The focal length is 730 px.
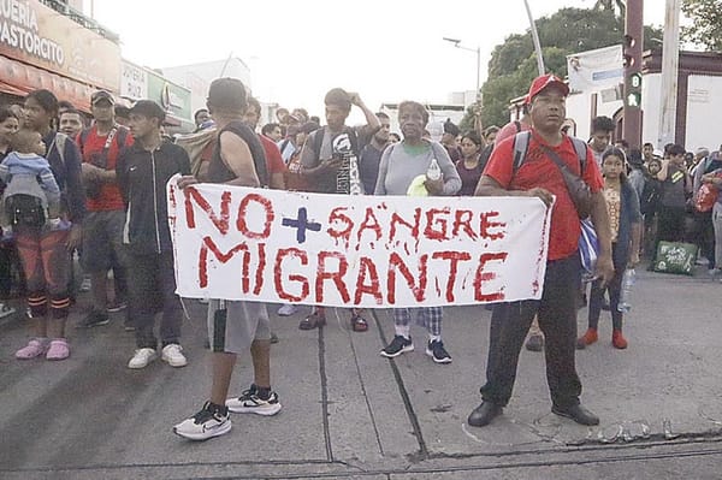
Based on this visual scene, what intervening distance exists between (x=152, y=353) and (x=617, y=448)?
3067 millimetres

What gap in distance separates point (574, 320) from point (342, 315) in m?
2.88

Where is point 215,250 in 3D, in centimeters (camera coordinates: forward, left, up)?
(385, 76, -6)

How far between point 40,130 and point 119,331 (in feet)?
5.73

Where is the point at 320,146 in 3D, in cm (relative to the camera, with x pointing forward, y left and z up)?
(591, 33, 76)

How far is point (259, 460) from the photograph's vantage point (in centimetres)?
354

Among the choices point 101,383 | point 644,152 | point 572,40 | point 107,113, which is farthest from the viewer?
point 572,40

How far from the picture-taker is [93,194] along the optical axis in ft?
18.7

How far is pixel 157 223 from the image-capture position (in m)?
4.86

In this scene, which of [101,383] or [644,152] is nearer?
[101,383]

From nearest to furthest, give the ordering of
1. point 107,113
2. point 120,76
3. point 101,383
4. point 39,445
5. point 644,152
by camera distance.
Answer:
point 39,445, point 101,383, point 107,113, point 644,152, point 120,76

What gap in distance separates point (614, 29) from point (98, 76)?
38.4m

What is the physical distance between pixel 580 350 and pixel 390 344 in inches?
57.7

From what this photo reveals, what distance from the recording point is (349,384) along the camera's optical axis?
4.64m

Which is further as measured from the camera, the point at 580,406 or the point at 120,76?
the point at 120,76

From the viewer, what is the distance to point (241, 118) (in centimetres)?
383

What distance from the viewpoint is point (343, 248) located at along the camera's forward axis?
13.4 feet

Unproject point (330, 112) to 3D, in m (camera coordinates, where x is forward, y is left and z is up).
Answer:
(5.67, 0.24, 0.99)

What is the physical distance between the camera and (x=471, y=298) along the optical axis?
414 centimetres

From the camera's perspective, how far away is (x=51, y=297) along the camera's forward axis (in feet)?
16.7

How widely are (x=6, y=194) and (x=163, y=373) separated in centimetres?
159

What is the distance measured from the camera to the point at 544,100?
3.84 metres

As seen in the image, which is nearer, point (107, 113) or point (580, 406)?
point (580, 406)
